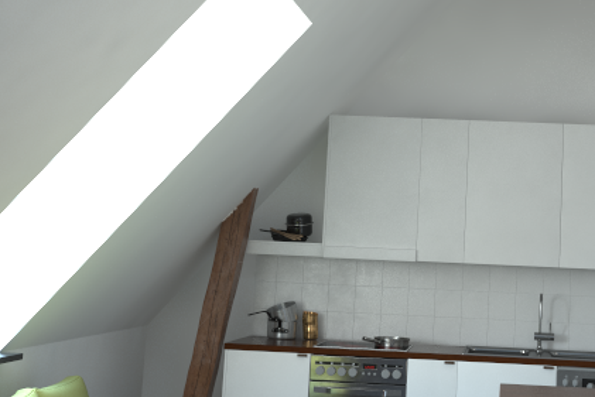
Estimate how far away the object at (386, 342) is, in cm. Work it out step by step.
Edges: (361, 339), (410, 342)
Physical size ≈ 30.8 cm
Apparent size = sqrt((410 - 361)^2 + (342 - 339)^2) = 49 px
Focal length ≈ 1250 px
Distance from the camera = focal length * physical size / apparent size = 1250 * 30.8 / 49 = 785.7 cm
